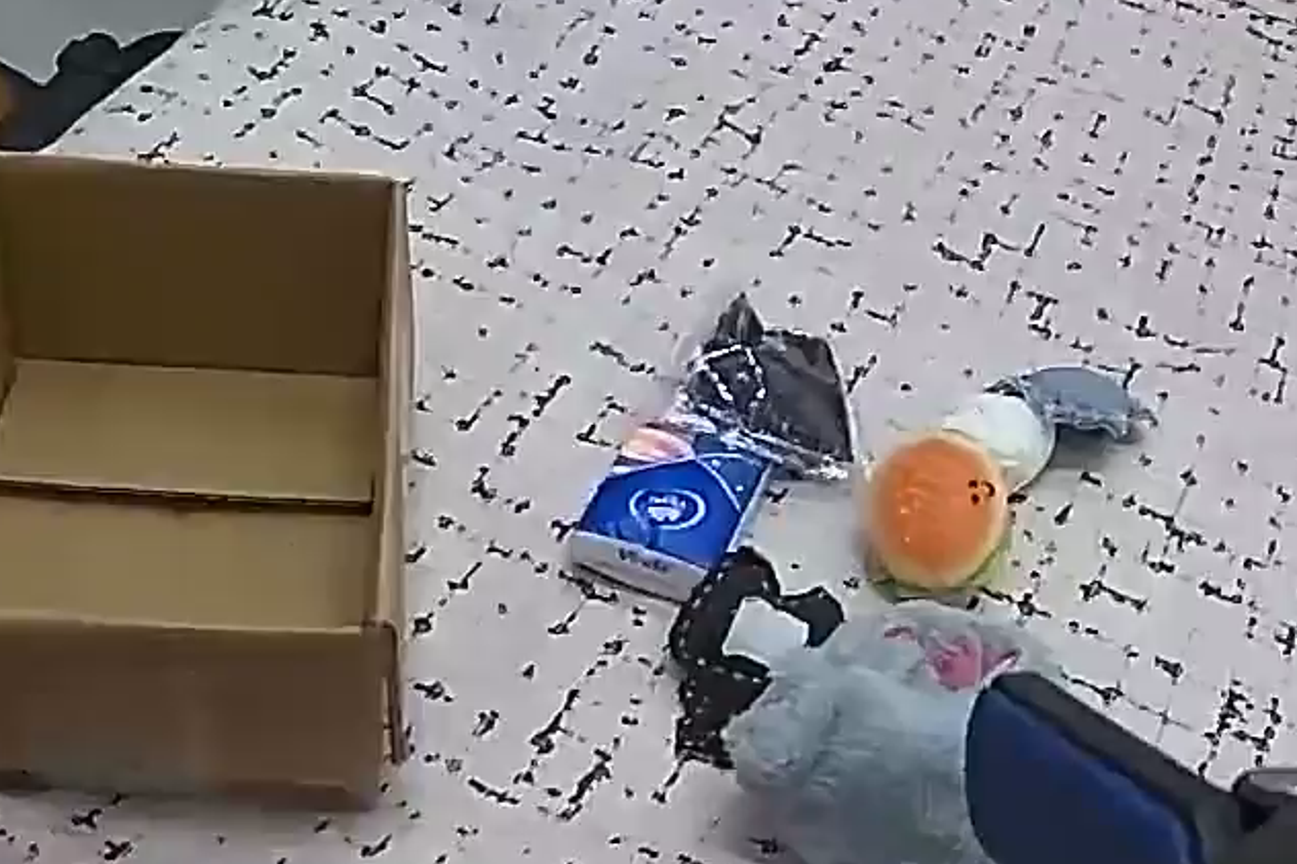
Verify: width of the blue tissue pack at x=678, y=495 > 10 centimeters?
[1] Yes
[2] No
[2]
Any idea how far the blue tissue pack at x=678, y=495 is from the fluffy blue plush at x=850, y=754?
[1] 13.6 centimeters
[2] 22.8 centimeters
[1]
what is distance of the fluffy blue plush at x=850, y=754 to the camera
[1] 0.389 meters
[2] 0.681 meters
[1]
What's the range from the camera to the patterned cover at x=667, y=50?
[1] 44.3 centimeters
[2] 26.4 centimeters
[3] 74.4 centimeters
[3]
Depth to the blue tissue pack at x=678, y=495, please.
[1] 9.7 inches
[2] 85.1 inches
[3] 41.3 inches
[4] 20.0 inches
[4]
